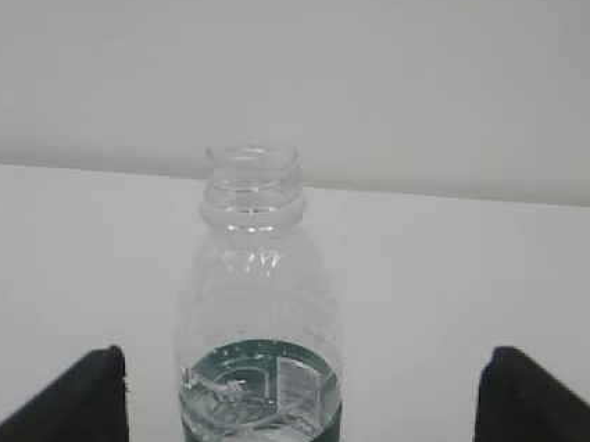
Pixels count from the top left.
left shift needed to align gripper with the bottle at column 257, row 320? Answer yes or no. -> yes
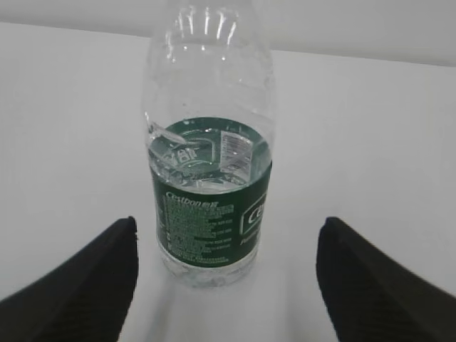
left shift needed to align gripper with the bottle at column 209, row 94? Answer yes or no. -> yes
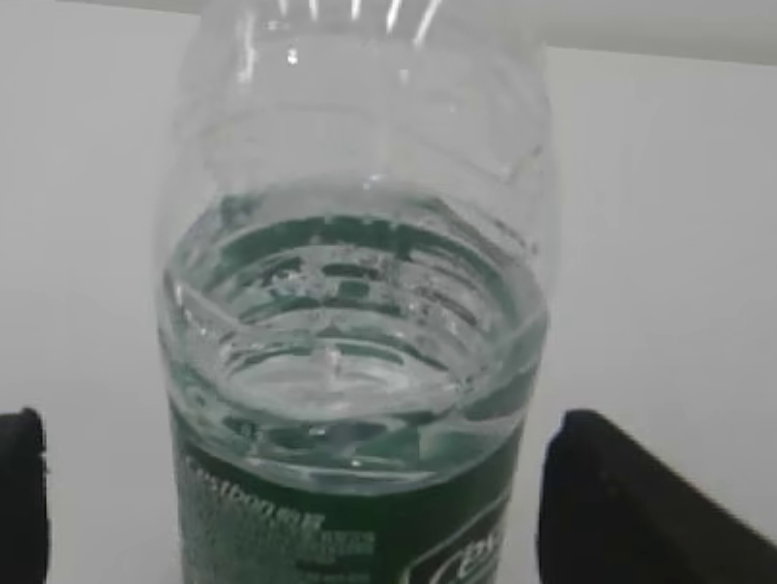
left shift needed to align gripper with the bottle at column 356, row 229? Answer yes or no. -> no
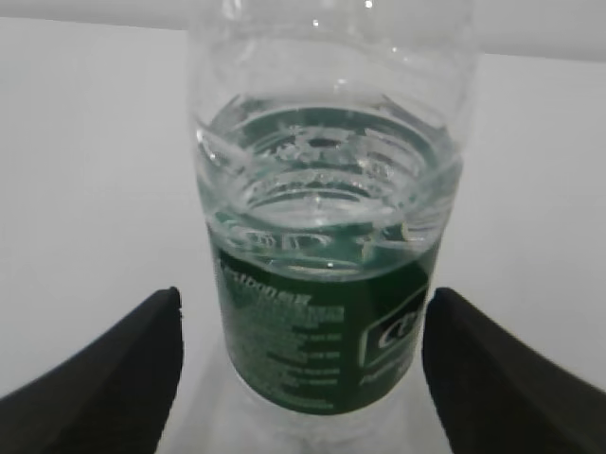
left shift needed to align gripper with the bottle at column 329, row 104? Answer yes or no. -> no
